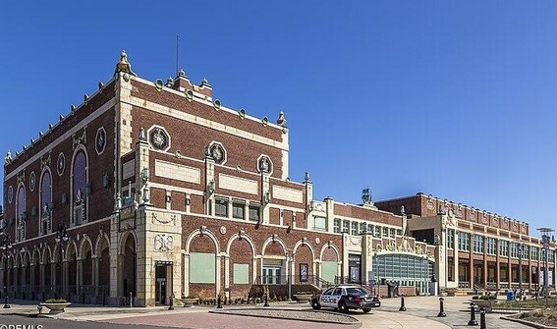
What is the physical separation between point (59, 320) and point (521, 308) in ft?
86.1

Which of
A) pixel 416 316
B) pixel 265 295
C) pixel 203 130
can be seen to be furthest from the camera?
pixel 203 130

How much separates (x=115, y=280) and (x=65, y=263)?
14.4 meters

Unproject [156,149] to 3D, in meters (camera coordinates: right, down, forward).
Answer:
(-10.56, -1.28, 53.04)

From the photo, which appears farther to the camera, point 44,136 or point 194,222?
point 44,136

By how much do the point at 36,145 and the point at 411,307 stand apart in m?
50.6

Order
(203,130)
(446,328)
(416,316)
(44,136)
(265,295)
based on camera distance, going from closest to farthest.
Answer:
(446,328) < (416,316) < (265,295) < (203,130) < (44,136)

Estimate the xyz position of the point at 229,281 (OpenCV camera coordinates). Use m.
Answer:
(-3.96, 9.42, 49.47)

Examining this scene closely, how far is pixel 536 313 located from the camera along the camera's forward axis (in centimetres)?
3010

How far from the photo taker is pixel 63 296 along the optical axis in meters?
56.6

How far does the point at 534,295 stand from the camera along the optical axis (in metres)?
62.4

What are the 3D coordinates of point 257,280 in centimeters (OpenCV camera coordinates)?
(-176, 988, 5234)

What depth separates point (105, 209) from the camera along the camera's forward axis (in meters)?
53.1

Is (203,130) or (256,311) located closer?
(256,311)

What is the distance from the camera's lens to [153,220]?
4373 centimetres

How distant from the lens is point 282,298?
51532 millimetres

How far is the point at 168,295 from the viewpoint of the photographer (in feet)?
144

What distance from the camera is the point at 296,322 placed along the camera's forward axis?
94.2ft

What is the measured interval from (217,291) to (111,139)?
16210mm

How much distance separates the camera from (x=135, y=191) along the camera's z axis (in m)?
48.4

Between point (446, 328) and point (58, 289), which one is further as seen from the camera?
point (58, 289)

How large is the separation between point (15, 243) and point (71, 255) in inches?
943

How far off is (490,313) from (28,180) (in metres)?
59.7
